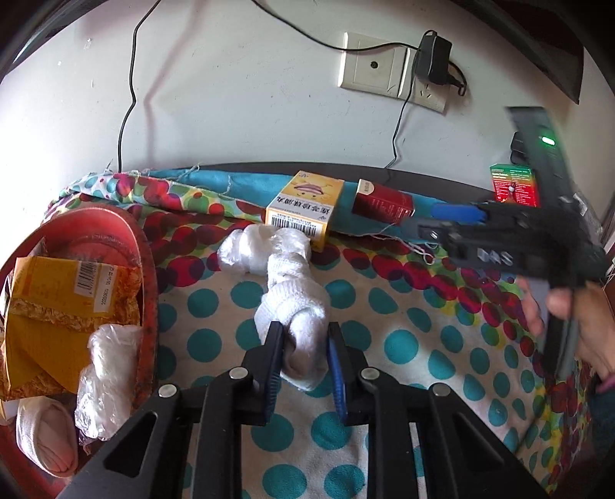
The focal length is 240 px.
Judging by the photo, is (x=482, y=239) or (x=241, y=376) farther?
(x=482, y=239)

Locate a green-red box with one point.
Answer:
(515, 186)

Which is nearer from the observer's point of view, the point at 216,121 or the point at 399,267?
the point at 399,267

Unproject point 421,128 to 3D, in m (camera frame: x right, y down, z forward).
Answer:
(0.183, -0.214, 0.289)

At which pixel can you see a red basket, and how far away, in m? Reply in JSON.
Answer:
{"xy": [148, 269], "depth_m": 0.131}

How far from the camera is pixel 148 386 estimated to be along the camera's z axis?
0.283ft

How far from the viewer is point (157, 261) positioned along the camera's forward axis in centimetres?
18.1

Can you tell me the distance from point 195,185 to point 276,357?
22.1cm

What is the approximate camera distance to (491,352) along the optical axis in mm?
146

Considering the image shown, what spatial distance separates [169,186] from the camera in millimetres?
220

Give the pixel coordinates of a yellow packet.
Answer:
[58, 307]

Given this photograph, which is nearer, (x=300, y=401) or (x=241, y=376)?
(x=241, y=376)

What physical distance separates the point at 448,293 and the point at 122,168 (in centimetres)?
47.3

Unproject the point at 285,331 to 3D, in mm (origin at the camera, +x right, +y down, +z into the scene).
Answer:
(-9, 32, 111)

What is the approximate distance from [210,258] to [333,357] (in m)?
0.139

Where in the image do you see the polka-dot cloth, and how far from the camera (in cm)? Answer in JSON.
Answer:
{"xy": [404, 319], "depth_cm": 16.1}

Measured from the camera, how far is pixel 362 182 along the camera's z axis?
23.3 cm

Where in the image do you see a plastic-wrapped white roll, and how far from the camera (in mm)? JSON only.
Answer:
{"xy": [250, 250], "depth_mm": 159}

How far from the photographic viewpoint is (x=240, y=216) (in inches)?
8.63

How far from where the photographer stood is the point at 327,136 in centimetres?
30.0

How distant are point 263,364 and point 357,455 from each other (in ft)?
0.291

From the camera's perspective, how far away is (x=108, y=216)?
16.9 cm

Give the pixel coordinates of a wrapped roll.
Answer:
(108, 369)
